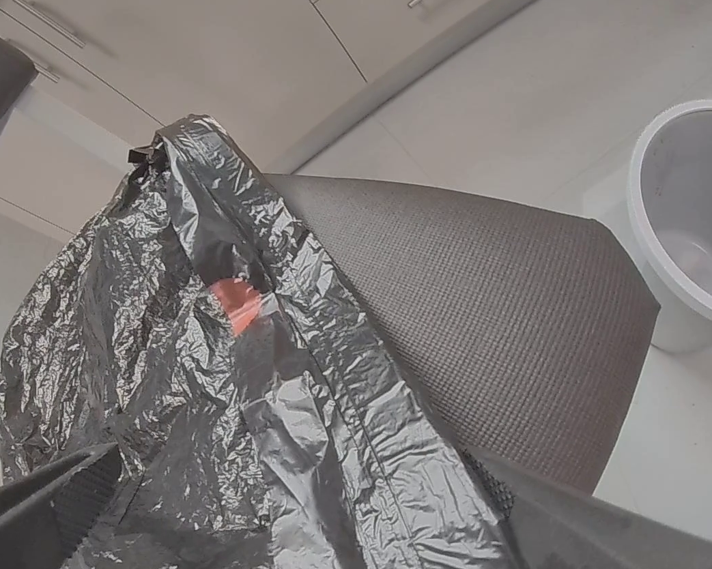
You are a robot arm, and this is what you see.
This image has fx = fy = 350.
Q1. What's the 3D distance pixel x=29, y=111 to pixel x=145, y=23?
A1. Around 379 millimetres

Q2. How far is it from pixel x=71, y=52 over to pixel x=401, y=157?
A2. Around 687 millimetres

Q3. I need to know: is pixel x=575, y=174 over 1200 millimetres from the camera? Answer yes or no.
A3. No

Q4. Between pixel x=71, y=52 and pixel x=528, y=154, how much farther out is the latter?
A4. Around 222 millimetres

Q5. what is distance between pixel x=575, y=174 and pixel x=368, y=198
A5. Around 572 millimetres

Q6. What's farther from the viewpoint: pixel x=145, y=23 or pixel x=29, y=111?
A6. Pixel x=145, y=23

Q7. What's the distance from my viewpoint to pixel x=368, y=198?
A7. Around 180 millimetres

